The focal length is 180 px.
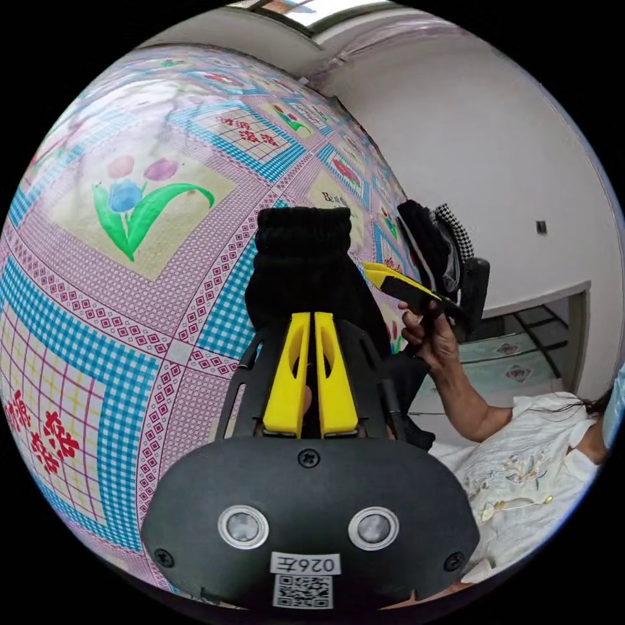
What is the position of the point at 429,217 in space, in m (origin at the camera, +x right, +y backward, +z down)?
(0.528, -0.690, -0.465)

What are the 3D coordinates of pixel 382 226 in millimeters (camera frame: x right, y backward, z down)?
(233, -579, -319)

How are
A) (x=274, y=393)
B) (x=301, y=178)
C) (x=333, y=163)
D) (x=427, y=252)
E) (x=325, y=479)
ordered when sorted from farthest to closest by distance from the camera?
1. (x=427, y=252)
2. (x=333, y=163)
3. (x=301, y=178)
4. (x=274, y=393)
5. (x=325, y=479)

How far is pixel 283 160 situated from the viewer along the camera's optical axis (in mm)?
286

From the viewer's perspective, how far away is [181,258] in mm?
142

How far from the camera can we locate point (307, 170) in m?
0.337

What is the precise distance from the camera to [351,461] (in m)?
0.045

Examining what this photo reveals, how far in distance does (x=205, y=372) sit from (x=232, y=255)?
123 millimetres

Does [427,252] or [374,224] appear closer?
[374,224]

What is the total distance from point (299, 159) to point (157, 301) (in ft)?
1.349

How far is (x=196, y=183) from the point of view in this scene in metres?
0.158

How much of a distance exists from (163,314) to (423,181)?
152.3 cm

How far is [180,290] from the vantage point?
138mm

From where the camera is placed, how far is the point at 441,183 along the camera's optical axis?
0.871 metres

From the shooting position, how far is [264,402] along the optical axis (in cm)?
6.9

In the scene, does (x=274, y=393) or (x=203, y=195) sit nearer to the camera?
(x=274, y=393)

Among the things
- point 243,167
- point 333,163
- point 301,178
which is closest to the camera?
point 243,167

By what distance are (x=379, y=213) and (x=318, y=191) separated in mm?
368

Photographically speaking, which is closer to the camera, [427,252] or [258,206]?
[258,206]

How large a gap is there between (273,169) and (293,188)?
0.171ft

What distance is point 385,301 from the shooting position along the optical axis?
42.7 cm

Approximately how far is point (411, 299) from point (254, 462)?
229 mm

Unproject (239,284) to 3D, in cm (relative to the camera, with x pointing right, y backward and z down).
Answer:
(-8.1, -18.3, -3.4)
